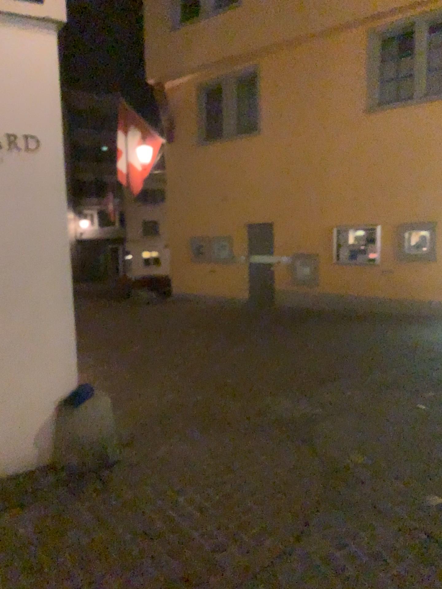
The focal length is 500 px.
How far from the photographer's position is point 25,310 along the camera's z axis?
3383 mm

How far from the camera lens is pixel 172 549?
256 centimetres

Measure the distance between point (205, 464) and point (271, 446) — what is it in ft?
1.93

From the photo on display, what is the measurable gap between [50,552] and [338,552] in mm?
1472

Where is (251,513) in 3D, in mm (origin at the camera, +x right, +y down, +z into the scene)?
(181, 1317, 2896)

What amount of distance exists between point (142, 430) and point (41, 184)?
205 cm

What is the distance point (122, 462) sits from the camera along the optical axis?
136 inches

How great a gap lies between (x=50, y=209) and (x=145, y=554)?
7.34ft

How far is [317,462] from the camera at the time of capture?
3.53 metres

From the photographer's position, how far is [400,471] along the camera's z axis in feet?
11.0

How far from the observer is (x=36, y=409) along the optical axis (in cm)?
348

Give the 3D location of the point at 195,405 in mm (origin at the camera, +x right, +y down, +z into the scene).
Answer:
(-225, 1079, 4566)

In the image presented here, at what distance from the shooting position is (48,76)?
3.30m

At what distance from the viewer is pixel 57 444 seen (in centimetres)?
353

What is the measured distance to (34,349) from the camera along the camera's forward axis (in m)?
3.43

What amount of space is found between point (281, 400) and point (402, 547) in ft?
7.21

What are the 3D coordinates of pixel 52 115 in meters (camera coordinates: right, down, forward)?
(-1.13, -1.17, 3.34)
